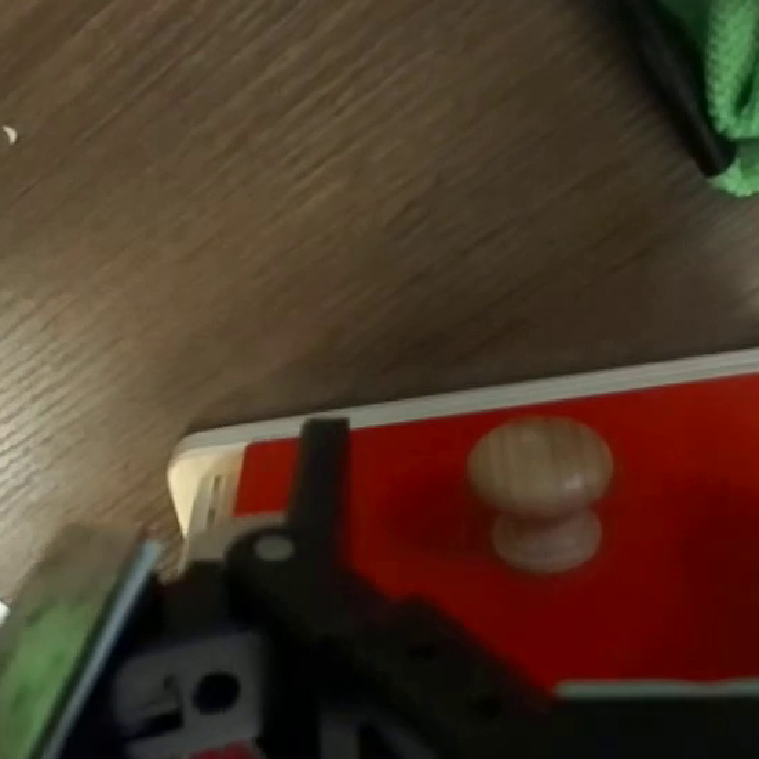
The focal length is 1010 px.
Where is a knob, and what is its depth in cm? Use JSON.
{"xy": [539, 469], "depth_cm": 16.2}
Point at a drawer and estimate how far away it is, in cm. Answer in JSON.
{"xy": [701, 529], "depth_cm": 16.5}
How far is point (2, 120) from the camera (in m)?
0.19
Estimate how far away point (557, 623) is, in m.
0.15
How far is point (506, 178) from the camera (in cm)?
19.9
